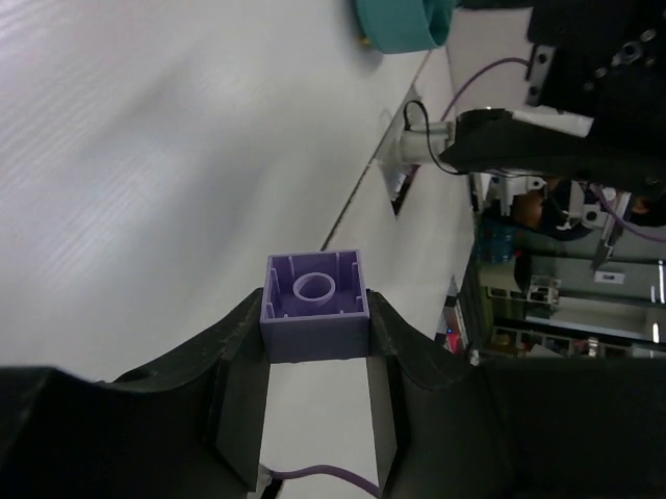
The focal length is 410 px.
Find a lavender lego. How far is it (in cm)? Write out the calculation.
Location: (315, 314)
Opposite edges: (310, 252), (317, 360)
Span in the image = √((317 - 310)² + (360 - 252)²) = 108 px
True span ≈ 3.5 cm
Depth = focal length × true span / span in the image = 410 × 3.5 / 108 = 13.3 cm
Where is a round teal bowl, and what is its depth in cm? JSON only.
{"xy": [399, 26], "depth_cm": 48.0}
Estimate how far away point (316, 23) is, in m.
0.442
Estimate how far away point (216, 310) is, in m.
0.350
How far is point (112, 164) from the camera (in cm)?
26.1
